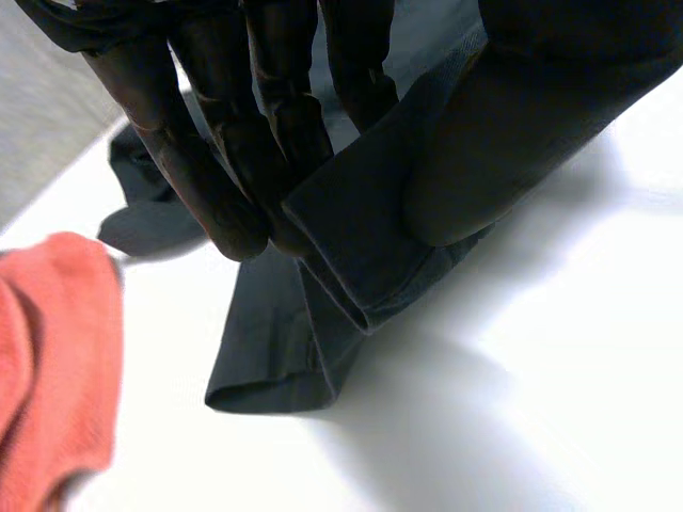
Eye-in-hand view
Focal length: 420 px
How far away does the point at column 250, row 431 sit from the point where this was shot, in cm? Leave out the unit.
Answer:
22.6
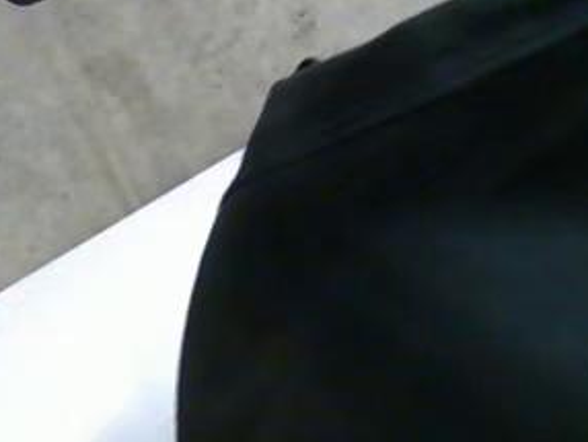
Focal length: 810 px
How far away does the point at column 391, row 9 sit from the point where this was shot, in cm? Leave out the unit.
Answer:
76.7
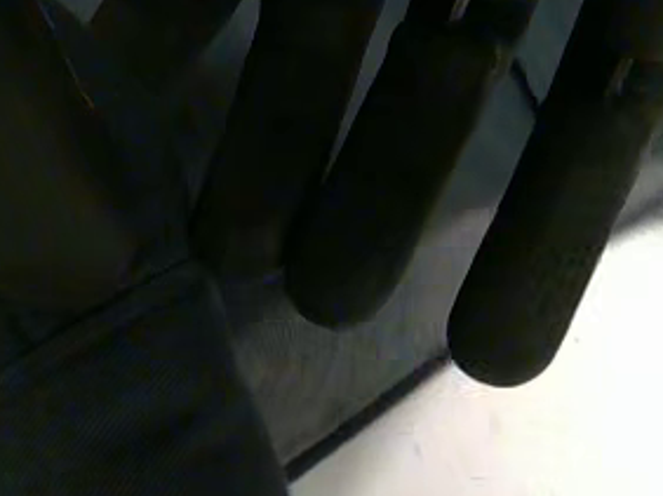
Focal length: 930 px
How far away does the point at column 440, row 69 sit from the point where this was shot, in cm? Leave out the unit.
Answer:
12.9
